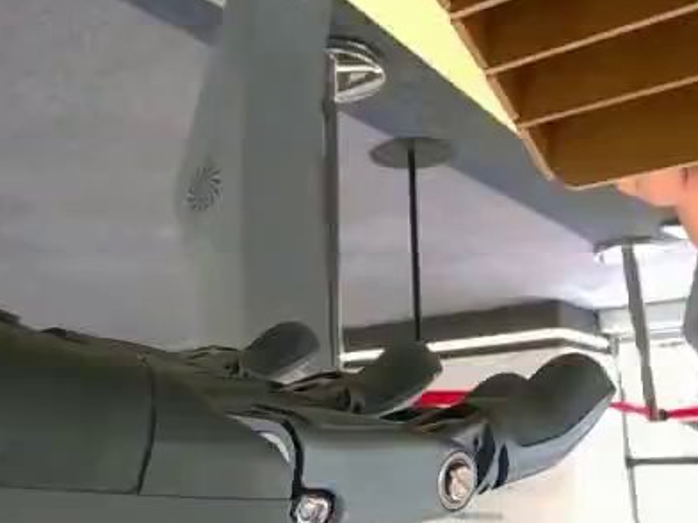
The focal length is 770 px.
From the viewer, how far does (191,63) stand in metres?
1.988

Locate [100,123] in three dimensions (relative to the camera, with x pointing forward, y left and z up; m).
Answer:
(2.335, 0.750, 0.420)

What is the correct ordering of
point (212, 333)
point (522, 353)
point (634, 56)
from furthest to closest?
point (522, 353)
point (212, 333)
point (634, 56)

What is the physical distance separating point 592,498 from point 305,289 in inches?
171.54

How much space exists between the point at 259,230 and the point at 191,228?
15.8 cm

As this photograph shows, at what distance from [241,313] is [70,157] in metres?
1.561

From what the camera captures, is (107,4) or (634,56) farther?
(107,4)

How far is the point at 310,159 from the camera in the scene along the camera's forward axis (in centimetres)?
145.3

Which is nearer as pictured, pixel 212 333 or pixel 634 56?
pixel 634 56

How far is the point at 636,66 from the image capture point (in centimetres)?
23.8

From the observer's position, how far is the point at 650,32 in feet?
0.776

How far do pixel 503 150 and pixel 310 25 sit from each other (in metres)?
1.277

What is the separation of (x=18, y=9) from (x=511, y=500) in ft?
14.120

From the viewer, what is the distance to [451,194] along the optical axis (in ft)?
10.015

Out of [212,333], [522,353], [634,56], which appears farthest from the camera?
[522,353]

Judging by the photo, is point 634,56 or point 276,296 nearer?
point 634,56

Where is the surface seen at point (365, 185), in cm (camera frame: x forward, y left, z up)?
(294.8, -6.7, 29.3)

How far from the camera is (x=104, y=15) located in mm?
1755

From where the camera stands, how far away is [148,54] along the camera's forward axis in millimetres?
1929

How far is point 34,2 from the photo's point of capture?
1697mm

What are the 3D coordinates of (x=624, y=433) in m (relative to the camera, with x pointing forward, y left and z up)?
(5.359, -1.908, -1.186)

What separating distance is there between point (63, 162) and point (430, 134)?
123.8 centimetres

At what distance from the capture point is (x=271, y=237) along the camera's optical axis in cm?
135.2
